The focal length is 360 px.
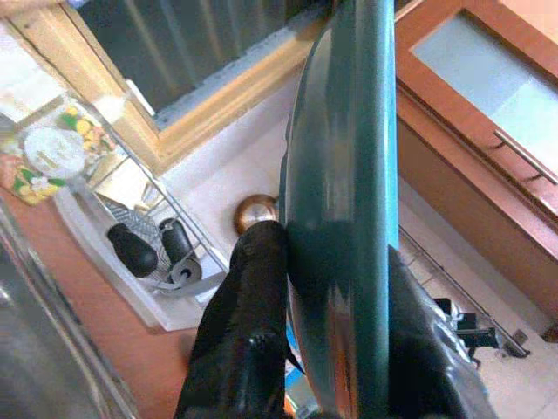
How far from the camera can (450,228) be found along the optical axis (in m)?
0.910

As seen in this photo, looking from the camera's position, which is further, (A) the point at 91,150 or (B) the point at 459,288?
(B) the point at 459,288

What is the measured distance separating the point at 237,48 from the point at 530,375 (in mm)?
1027

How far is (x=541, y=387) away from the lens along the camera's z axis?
33.04 inches

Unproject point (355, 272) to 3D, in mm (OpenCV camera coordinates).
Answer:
(12, 10, 61)

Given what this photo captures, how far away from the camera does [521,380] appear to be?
2.769 feet

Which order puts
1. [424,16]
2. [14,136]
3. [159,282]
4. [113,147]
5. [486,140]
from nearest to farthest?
[14,136] < [113,147] < [159,282] < [486,140] < [424,16]

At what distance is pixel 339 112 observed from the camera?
7.1cm

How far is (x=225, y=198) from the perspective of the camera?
37.58 inches

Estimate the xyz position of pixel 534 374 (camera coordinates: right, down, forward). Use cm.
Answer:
(60.2, 38.5, 84.4)

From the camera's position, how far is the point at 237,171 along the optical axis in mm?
962

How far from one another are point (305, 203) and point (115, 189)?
52.7 cm

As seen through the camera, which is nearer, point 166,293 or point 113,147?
point 113,147

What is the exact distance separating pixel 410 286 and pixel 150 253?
44.3 cm

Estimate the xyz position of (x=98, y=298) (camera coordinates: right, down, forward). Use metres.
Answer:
(-0.200, 0.092, 0.381)

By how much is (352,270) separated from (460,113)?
0.804 m

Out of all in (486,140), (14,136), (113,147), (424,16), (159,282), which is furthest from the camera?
(424,16)

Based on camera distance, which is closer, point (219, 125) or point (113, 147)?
point (113, 147)

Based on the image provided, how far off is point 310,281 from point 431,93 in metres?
0.800

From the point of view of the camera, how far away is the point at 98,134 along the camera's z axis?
0.399m

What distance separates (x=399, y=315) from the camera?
6.2 centimetres

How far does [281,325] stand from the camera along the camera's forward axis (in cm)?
6.2

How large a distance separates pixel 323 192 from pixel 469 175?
72.8cm
